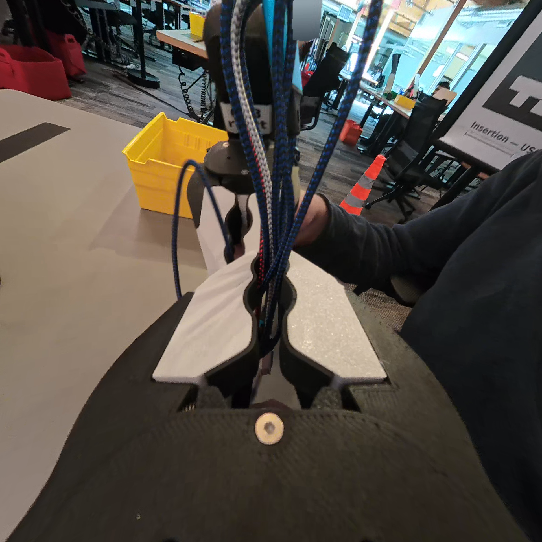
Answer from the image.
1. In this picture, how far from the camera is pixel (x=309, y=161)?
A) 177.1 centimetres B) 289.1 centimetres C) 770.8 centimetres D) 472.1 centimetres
B)
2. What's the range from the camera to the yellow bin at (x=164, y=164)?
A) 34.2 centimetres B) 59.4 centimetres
A)
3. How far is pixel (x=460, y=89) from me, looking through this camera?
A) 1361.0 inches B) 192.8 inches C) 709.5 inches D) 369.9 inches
B)
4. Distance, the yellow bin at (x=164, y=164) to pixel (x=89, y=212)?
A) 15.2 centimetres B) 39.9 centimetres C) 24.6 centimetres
A)
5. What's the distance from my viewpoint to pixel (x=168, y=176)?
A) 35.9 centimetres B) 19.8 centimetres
A)
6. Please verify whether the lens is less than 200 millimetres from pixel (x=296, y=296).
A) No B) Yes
B)
